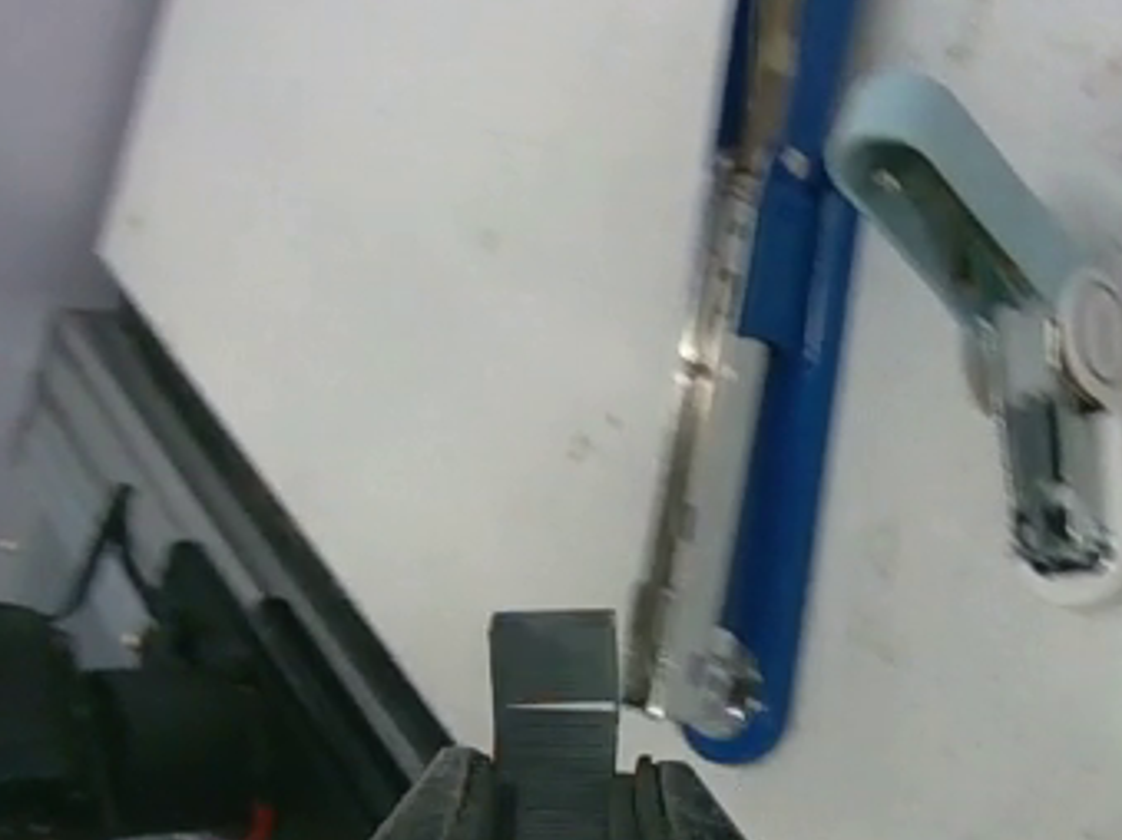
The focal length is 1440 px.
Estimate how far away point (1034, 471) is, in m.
0.291
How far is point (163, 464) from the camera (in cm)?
62.8
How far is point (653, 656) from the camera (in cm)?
34.9
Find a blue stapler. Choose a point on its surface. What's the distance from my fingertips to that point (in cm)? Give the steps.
Where the fingertips would meet: at (562, 779), depth ≈ 14.9 cm
Blue stapler: at (743, 464), depth ≈ 34.7 cm
Forward = object depth - fingertip depth = 34.7 - 14.9 = 19.8 cm
Right of the fingertips ≈ 3.9 cm
Down from the fingertips ≈ -5.2 cm
Straight-line distance = √(forward² + right² + down²) = √(19.8² + 3.9² + (-5.2)²) = 20.8 cm
